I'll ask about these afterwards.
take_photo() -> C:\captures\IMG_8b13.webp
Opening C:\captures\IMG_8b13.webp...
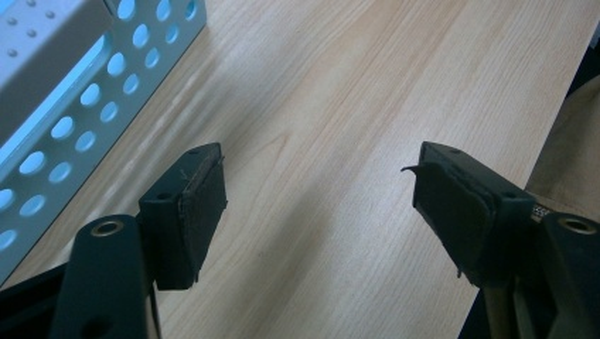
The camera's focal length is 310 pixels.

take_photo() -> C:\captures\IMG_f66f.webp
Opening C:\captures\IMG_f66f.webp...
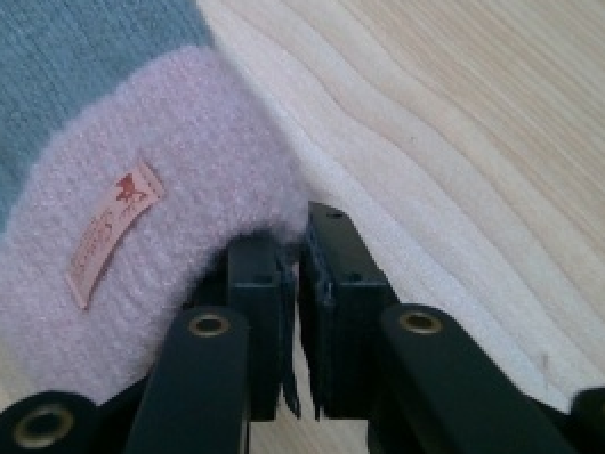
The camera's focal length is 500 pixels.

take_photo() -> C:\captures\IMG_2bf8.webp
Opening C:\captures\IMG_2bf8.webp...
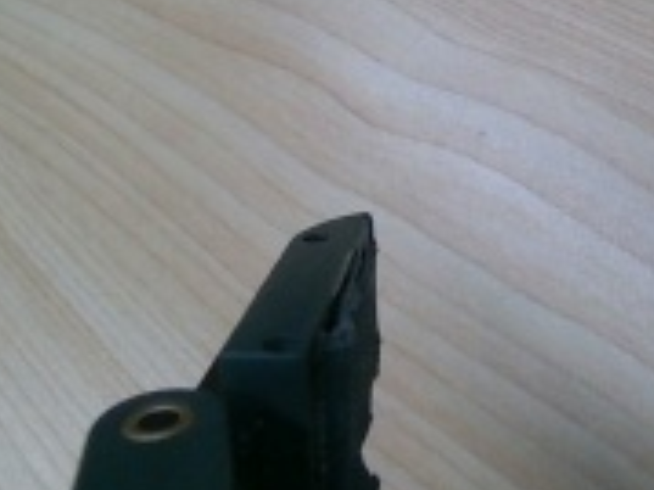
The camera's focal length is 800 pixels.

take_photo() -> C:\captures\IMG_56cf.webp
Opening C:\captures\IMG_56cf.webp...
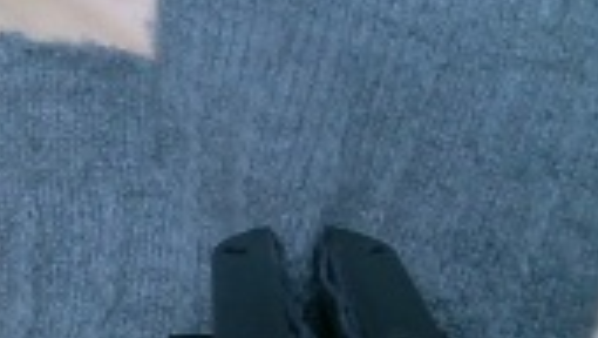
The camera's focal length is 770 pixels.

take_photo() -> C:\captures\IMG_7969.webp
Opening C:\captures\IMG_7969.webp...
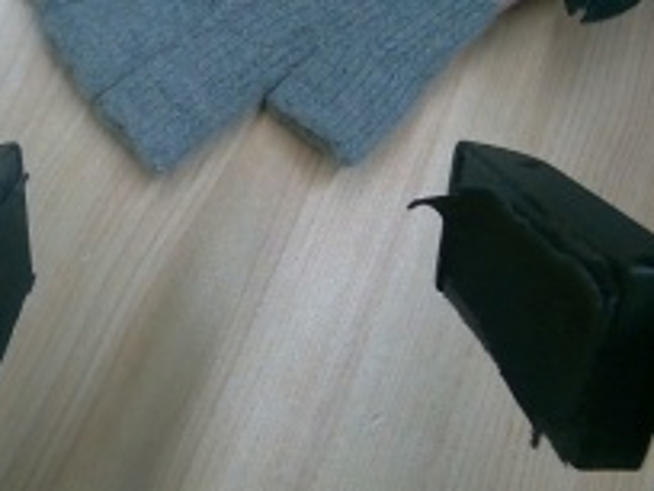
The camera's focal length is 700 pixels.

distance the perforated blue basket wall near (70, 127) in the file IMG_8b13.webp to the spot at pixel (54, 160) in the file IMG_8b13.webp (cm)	1.4
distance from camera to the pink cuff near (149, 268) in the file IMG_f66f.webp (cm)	9.0
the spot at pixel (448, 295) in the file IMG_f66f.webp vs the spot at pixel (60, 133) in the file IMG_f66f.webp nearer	spot at pixel (60, 133) in the file IMG_f66f.webp
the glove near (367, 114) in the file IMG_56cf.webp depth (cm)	12.9
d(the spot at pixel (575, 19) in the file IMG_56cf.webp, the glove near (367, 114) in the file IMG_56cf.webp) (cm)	3.5
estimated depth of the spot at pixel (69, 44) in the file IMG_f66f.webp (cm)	10.9
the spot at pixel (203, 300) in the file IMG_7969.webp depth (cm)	16.2
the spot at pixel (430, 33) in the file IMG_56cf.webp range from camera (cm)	13.1
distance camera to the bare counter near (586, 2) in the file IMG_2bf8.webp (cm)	17.2
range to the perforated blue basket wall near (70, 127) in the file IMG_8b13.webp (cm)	10.9
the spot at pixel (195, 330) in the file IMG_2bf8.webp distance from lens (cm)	16.3
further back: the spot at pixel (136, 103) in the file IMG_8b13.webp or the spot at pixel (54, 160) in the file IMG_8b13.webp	spot at pixel (136, 103) in the file IMG_8b13.webp
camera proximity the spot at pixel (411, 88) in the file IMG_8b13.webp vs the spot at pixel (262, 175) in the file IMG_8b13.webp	spot at pixel (262, 175) in the file IMG_8b13.webp
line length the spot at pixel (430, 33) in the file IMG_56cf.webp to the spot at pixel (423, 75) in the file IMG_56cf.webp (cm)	0.7
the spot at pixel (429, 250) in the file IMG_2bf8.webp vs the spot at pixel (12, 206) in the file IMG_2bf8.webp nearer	spot at pixel (429, 250) in the file IMG_2bf8.webp
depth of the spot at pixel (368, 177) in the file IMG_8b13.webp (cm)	15.7
